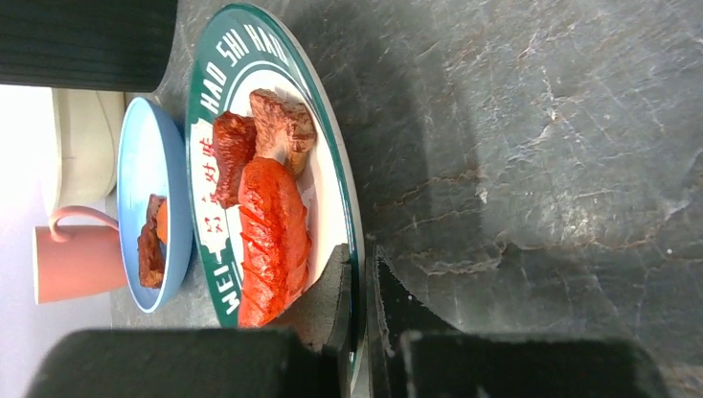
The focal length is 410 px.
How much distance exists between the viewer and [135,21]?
1.194ft

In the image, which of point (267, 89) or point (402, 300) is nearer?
point (402, 300)

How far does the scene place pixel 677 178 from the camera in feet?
0.312

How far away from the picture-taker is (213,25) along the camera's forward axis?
0.657 ft

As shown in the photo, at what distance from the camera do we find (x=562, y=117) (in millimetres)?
116

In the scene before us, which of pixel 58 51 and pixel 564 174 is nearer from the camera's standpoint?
pixel 564 174

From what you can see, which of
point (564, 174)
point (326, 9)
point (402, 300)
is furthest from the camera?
point (326, 9)

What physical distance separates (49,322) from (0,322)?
0.203 feet

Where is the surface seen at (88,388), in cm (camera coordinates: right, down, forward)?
(-2.0, 1.4, 3.2)

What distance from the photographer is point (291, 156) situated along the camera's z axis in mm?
171

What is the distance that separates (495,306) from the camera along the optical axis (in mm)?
134

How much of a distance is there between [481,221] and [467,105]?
3.9 cm

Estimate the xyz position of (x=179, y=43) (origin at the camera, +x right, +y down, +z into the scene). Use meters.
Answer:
(-0.155, -0.140, 0.378)

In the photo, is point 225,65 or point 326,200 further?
point 225,65

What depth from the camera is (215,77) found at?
0.228 metres

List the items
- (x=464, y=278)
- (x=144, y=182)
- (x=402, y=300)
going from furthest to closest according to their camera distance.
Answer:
(x=144, y=182) → (x=464, y=278) → (x=402, y=300)

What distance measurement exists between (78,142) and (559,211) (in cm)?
54.7

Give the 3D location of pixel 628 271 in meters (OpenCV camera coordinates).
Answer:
(0.072, 0.019, 0.103)

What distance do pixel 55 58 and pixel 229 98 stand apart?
23.0 cm

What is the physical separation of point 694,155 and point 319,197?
0.126m

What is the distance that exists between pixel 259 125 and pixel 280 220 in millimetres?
49

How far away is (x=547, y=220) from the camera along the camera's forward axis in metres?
0.120

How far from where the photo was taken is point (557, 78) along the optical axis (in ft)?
0.383
